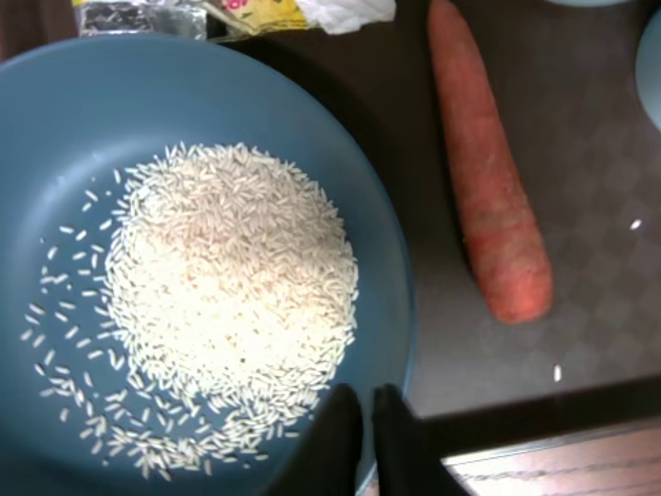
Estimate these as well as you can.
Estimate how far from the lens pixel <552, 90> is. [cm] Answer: Estimated at 18.2cm.
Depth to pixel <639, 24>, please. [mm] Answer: It's 176mm away.
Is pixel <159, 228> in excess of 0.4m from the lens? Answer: No.
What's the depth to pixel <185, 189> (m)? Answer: I'd estimate 0.200m.
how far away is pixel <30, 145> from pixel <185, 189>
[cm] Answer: It's about 6.3cm.
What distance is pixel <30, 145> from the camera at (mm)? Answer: I'd say 192mm.
